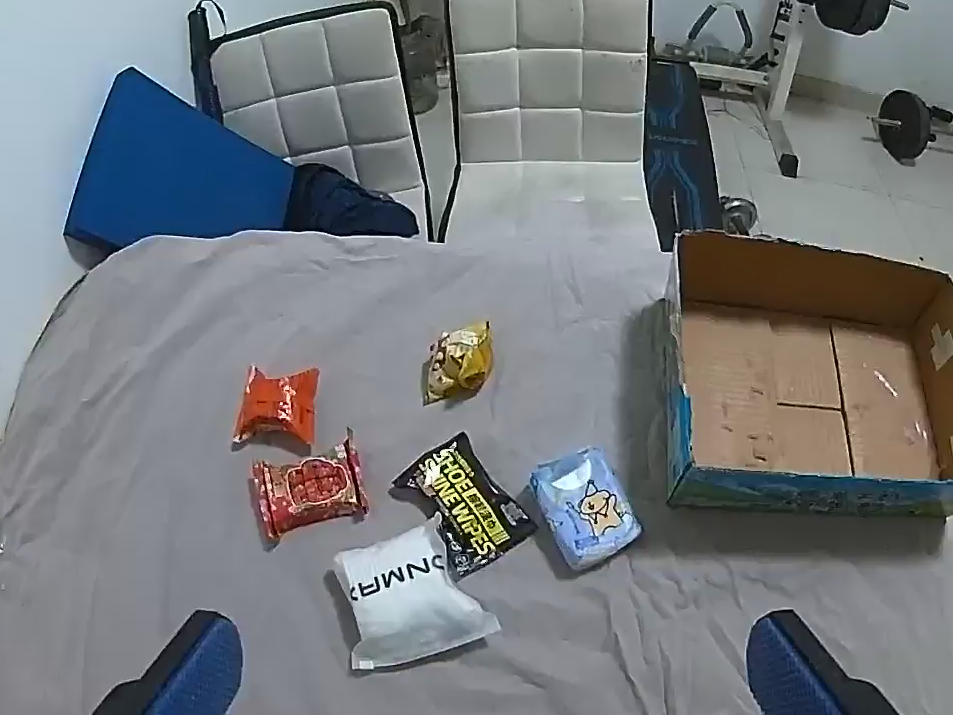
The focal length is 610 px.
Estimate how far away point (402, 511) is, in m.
0.576
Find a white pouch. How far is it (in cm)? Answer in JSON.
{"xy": [410, 606], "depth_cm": 50.4}
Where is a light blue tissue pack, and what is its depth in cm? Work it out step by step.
Location: (586, 517)
Endpoints: (561, 457), (608, 558)
Apparent span = sqrt((608 - 561)**2 + (558 - 457)**2) = 111 px
True span ~ 10.2 cm
Depth = focal length * true span / apparent span = 610 * 10.2 / 111 = 56.1 cm
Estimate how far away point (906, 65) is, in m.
1.770
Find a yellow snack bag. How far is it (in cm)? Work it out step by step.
Location: (456, 360)
Endpoints: (423, 368), (493, 355)
Apparent span = sqrt((493 - 423)**2 + (368 - 355)**2) = 71 px
True span ~ 7.5 cm
Depth = focal length * true span / apparent span = 610 * 7.5 / 71 = 64.4 cm
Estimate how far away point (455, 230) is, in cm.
115.0
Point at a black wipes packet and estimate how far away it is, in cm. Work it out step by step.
Location: (464, 506)
Endpoints: (423, 453), (499, 557)
Apparent span = sqrt((499 - 423)**2 + (557 - 453)**2) = 129 px
True span ~ 12.4 cm
Depth = focal length * true span / apparent span = 610 * 12.4 / 129 = 58.6 cm
